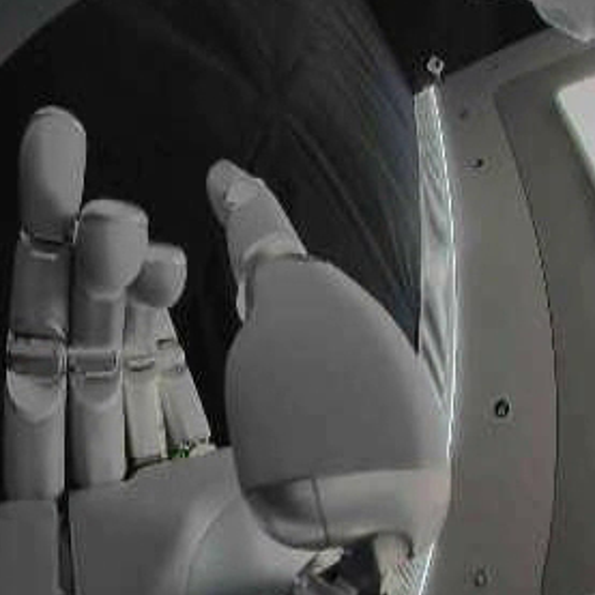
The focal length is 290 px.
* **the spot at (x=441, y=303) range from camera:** 149 cm
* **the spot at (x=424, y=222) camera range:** 164 cm
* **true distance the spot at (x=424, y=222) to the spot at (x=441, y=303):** 40 cm
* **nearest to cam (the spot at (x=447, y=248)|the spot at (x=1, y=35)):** The spot at (x=1, y=35)
